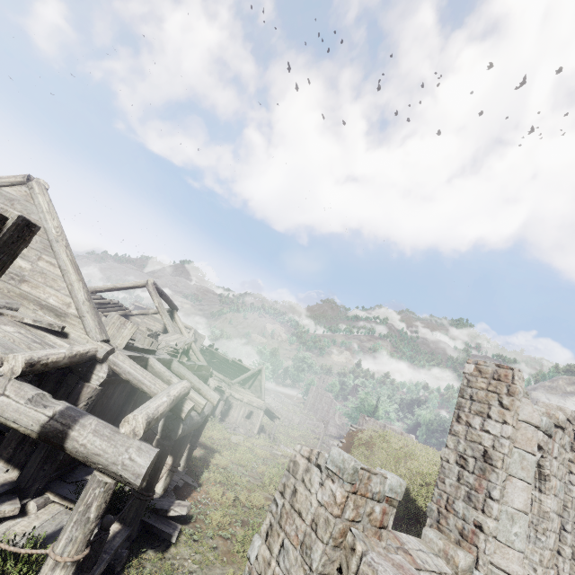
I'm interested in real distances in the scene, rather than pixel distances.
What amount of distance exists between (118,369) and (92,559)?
11.4 ft

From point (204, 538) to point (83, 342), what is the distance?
5756 millimetres

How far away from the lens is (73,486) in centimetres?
664

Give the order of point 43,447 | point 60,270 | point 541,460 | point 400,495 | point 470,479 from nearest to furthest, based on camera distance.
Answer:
point 400,495
point 43,447
point 470,479
point 60,270
point 541,460

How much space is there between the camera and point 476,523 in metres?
6.27

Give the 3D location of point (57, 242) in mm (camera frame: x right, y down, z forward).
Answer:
(-6185, -1222, 7746)

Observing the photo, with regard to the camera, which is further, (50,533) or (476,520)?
(476,520)

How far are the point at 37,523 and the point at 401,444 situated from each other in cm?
1414

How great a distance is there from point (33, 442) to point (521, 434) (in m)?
11.0

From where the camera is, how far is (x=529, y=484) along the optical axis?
6.46 metres

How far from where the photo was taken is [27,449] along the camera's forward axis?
6160 mm

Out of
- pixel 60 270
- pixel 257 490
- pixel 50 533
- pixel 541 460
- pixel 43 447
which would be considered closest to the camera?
pixel 50 533

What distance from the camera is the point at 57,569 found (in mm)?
3930

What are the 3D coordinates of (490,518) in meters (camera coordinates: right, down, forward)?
(4.34, 4.95, 6.15)

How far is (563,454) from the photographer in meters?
9.19

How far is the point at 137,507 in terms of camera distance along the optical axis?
611 centimetres

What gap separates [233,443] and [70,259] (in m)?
13.2

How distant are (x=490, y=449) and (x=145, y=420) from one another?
7.58 meters

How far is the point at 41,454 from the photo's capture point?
6.03 metres

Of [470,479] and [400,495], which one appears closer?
[400,495]

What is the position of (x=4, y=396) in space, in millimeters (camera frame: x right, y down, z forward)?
(-4506, 1735, 4570)

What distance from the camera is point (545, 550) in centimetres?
816

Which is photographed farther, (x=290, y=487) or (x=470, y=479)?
(x=470, y=479)
